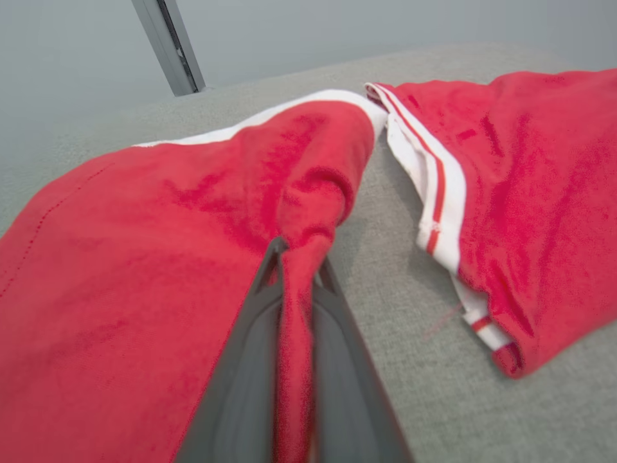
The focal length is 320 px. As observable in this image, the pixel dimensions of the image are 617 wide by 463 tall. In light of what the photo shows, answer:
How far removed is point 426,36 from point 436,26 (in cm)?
2.3

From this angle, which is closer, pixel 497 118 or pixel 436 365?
pixel 436 365

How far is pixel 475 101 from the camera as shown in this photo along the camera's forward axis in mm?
200

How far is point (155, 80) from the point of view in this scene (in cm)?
57.0

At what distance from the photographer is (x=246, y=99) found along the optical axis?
11.12 inches

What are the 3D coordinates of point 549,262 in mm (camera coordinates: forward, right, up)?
(123, 94, -12)

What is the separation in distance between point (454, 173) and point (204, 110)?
0.23m

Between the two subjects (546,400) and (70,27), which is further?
(70,27)

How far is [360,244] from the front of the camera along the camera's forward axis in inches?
6.24

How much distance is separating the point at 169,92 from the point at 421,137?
57.0 centimetres

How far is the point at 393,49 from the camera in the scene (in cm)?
59.4

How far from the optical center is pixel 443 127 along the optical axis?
18.4cm

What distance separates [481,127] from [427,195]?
73 millimetres

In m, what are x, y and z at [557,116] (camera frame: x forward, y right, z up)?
(0.173, 0.139, 0.064)

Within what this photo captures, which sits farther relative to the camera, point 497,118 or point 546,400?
point 497,118

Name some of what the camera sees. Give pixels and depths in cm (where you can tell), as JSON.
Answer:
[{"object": "striped cloth", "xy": [563, 167], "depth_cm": 14.8}, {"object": "red cloth", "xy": [132, 256]}]

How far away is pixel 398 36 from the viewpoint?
58.0 cm

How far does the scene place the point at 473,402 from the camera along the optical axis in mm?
112
